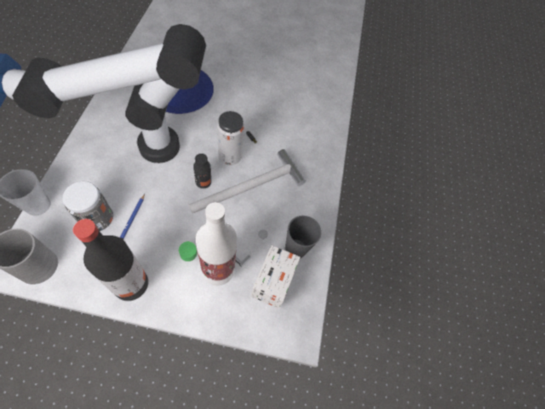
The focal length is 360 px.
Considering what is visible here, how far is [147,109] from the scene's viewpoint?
2.539 ft

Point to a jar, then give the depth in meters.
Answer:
(88, 204), 0.745 meters

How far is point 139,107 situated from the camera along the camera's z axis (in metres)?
0.77

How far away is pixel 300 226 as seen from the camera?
2.722ft

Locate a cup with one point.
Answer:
[302, 235]

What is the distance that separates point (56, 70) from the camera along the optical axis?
70.8 centimetres

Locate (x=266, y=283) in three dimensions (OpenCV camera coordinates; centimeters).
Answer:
(-1.2, 16.5, 75.1)

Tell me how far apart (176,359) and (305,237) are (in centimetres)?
92.4

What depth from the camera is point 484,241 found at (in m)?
1.87

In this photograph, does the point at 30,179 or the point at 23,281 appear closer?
the point at 23,281

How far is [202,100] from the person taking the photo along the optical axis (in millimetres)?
1046

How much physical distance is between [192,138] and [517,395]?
1700mm

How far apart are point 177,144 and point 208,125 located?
12.4 cm

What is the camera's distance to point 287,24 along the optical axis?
50.14 inches

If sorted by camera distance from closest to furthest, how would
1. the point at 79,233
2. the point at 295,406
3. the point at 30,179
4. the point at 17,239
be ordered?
the point at 79,233 < the point at 17,239 < the point at 30,179 < the point at 295,406

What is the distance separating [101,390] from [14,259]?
2.783 ft

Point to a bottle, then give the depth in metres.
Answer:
[111,262], 0.601 metres

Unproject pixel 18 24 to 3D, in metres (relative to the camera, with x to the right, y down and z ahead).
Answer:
(-1.562, -1.107, 2.205)

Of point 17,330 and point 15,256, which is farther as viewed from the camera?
point 17,330

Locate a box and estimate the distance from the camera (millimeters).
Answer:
(275, 277), 759 millimeters

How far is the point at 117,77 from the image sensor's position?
0.70m
